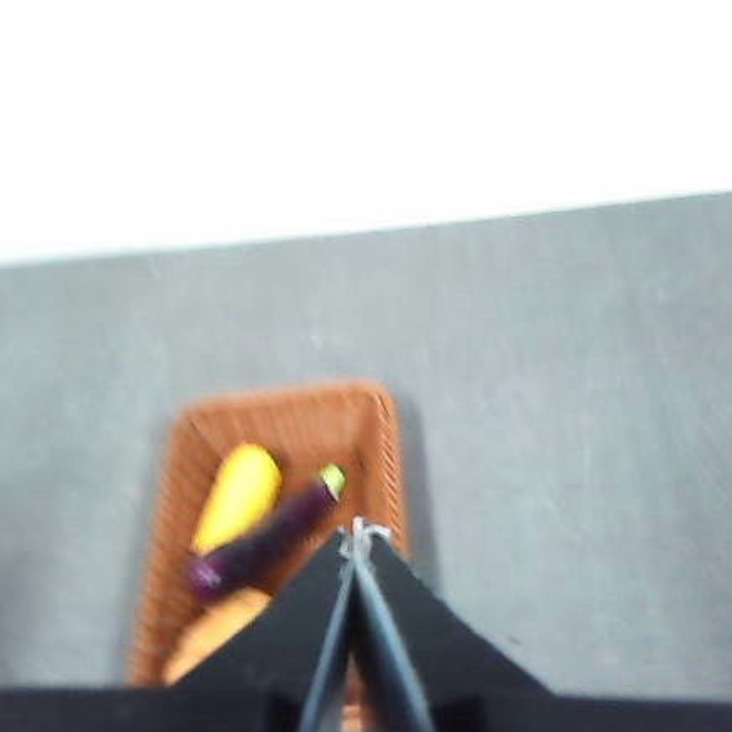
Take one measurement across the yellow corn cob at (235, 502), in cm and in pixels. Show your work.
Actual size ~ 4.7 cm
Edges: (211, 493), (264, 514)
Size in pixels = sqrt((264 - 211)**2 + (514 - 493)**2) = 57 px
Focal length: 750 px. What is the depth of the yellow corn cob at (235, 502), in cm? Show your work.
Distance from the camera = focal length * actual size / size in pixels = 750 * 4.7 / 57 = 61.8 cm
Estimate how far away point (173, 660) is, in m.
0.519
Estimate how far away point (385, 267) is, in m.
0.840
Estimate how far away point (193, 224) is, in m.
0.881
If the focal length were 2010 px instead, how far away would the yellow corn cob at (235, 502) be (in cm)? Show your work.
Distance from the camera = focal length * actual size / size in pixels = 2010 * 4.7 / 57 = 165.7 cm
